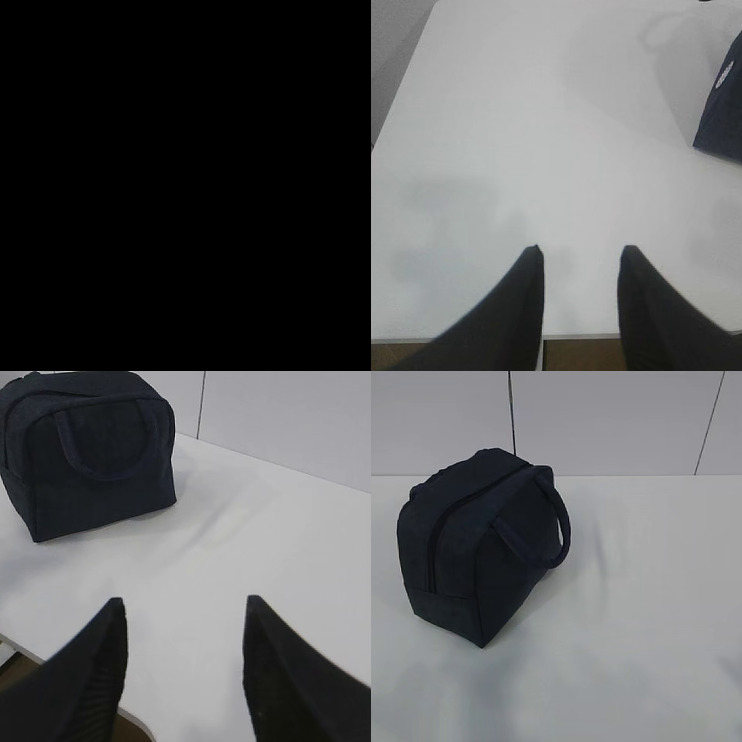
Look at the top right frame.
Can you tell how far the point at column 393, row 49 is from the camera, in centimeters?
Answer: ~55.7 centimeters
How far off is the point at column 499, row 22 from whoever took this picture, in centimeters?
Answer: ~48.1 centimeters
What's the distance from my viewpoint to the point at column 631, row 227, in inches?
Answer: ~12.0 inches
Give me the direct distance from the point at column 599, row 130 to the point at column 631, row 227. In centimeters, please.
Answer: ~10.9 centimeters
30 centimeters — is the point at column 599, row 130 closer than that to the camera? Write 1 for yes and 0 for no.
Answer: 0
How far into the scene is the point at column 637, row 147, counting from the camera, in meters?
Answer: ~0.353 meters
